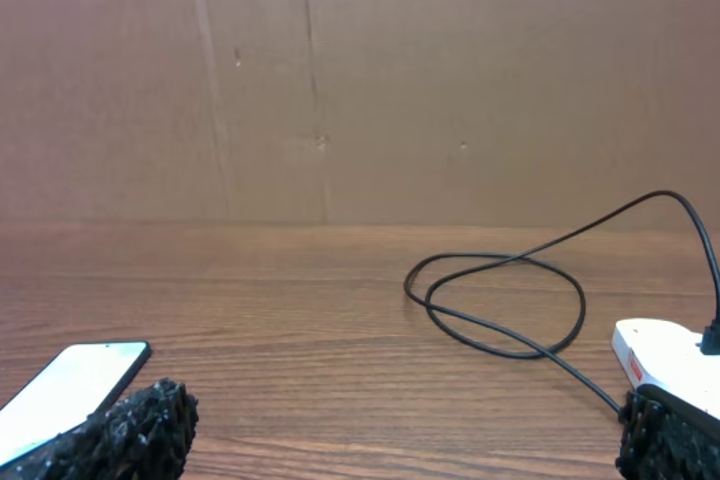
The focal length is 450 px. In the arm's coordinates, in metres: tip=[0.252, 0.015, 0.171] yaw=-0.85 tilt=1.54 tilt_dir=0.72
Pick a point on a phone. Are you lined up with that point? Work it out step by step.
Phone: at (84, 379)
Spot straight below the gripper: below the picture
Offset right in the picture ~ -0.268 m
Offset up in the picture ~ 0.198 m
Picture right, in the arm's axes = (cos(yaw), sin(yaw)) = (cos(-0.85), sin(-0.85)) = (0.660, -0.751)
Picture up, in the arm's axes = (-sin(yaw), cos(yaw)) = (0.751, 0.660)
Move = offset right * picture right + offset up * picture up = -0.268 * (0.660, -0.751) + 0.198 * (0.751, 0.660) = (-0.028, 0.332) m
Target = tip + move = (0.252, 0.015) + (-0.028, 0.332) = (0.224, 0.347) m
Length of the move = sqrt((-0.028)**2 + 0.332**2) = 0.333 m
Lined up (within 0.02 m)? 0.333 >= 0.02, so no
